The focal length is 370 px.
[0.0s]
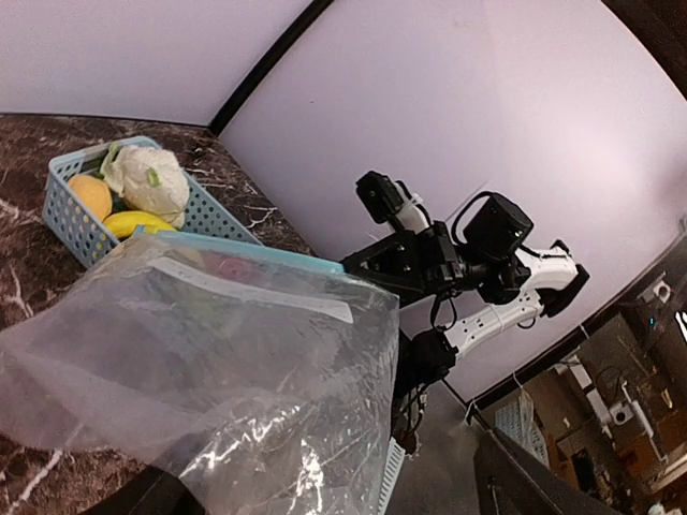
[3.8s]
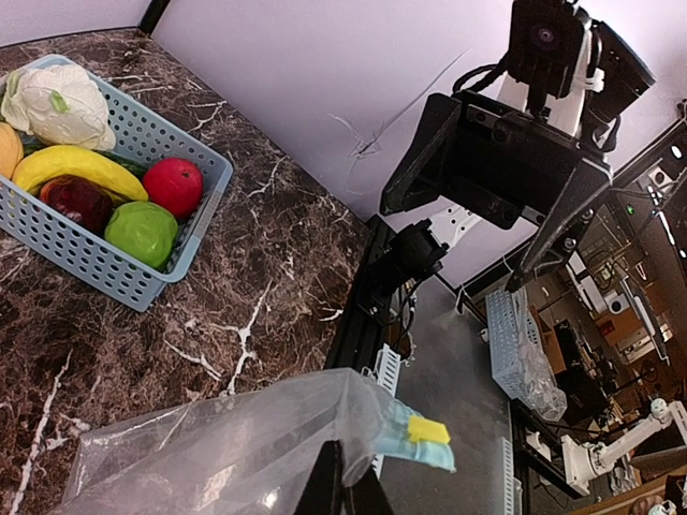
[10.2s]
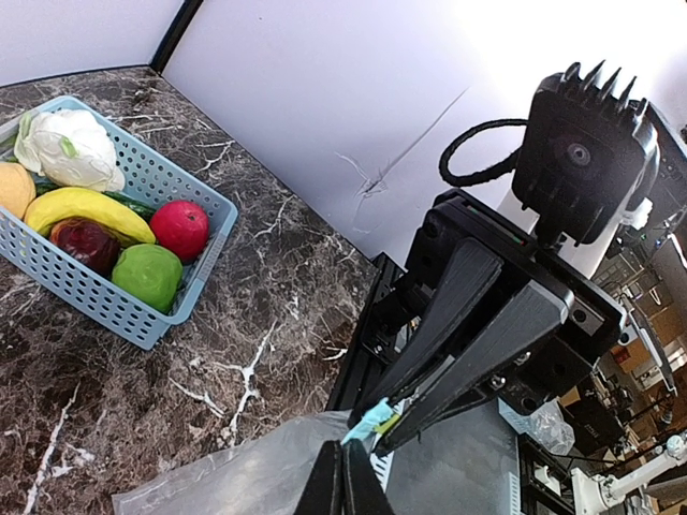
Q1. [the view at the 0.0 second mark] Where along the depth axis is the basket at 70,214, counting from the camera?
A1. 340 mm.

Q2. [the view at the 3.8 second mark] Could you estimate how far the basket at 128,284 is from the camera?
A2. 299 mm.

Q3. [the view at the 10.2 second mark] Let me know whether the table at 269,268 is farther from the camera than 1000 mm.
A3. No.

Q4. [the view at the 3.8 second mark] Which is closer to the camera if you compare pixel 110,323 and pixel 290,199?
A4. Pixel 110,323.

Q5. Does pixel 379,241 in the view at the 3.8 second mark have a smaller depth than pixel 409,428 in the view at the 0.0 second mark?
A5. No.

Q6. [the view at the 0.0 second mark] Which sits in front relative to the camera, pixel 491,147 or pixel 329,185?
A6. Pixel 491,147.

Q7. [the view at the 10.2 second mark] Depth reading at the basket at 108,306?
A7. 300 mm.

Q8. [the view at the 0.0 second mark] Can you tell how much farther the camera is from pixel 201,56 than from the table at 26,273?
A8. 380 mm.

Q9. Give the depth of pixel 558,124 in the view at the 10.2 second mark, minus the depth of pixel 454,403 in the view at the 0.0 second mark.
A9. -747 mm.

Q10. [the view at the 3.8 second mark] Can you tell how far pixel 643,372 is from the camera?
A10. 3251 mm.

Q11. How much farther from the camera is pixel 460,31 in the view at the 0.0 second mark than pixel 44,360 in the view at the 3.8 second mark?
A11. 456 mm.

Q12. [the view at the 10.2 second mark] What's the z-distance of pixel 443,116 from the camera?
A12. 668 mm.

